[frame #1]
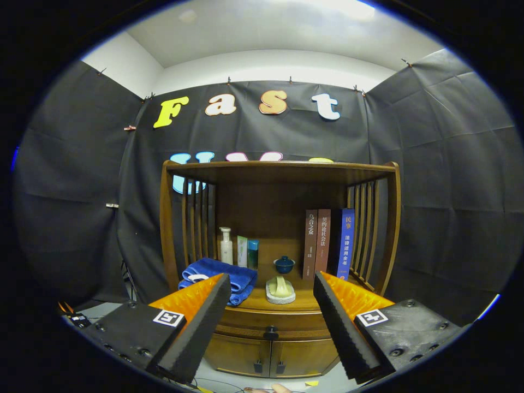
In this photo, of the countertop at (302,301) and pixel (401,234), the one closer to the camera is the countertop at (302,301).
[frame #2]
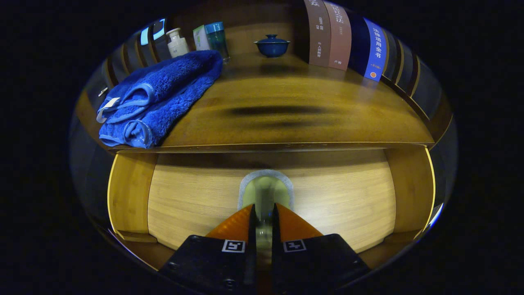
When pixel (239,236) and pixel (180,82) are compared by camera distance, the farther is pixel (180,82).
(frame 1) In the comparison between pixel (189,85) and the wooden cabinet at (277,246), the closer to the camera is the wooden cabinet at (277,246).
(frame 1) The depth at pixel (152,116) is 1148 mm.
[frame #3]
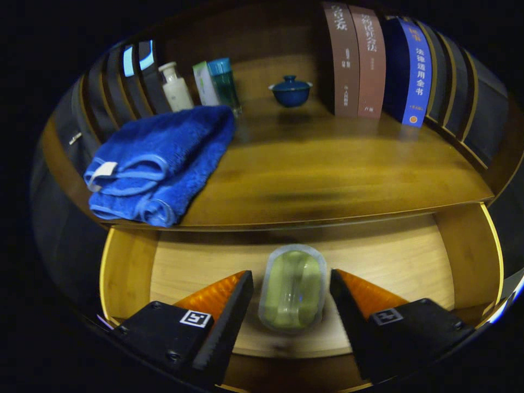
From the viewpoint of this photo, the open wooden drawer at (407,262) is 152 mm away.
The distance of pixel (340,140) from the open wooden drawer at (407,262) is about 193 mm.
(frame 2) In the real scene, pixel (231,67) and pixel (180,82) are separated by 118 mm, point to point.
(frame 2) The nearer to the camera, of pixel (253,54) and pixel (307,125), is pixel (307,125).
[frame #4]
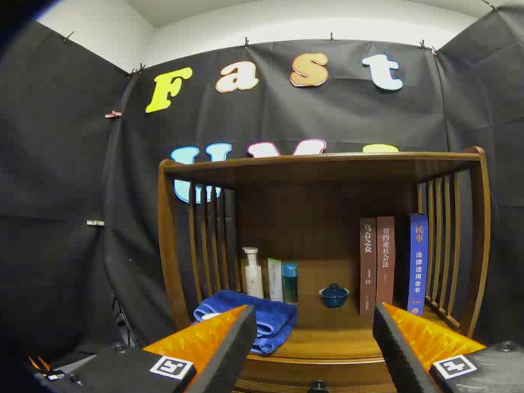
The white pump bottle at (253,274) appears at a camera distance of 603 mm.
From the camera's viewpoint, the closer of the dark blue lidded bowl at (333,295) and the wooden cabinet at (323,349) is the wooden cabinet.
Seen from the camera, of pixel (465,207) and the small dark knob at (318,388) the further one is pixel (465,207).
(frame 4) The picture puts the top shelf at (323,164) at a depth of 385 mm.
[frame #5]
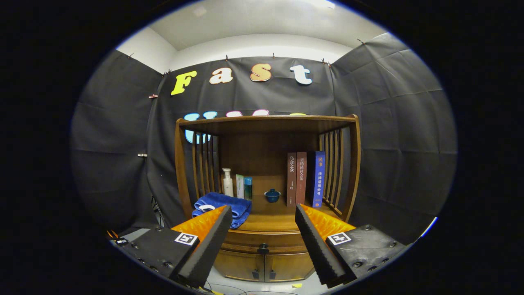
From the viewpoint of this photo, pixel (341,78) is 952 mm away.
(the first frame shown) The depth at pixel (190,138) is 1123 mm.
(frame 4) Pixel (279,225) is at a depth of 719 mm.
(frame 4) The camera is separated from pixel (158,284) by 1167 mm.
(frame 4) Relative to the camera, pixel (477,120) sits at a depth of 748 mm.
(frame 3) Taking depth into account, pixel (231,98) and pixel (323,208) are 267 mm apart.
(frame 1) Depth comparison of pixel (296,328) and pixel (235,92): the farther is pixel (235,92).
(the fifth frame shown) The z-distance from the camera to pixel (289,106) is 1036 mm.
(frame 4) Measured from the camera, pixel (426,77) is 965 mm away.
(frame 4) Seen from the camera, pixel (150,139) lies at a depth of 1254 mm.
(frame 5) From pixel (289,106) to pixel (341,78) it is 670 mm.
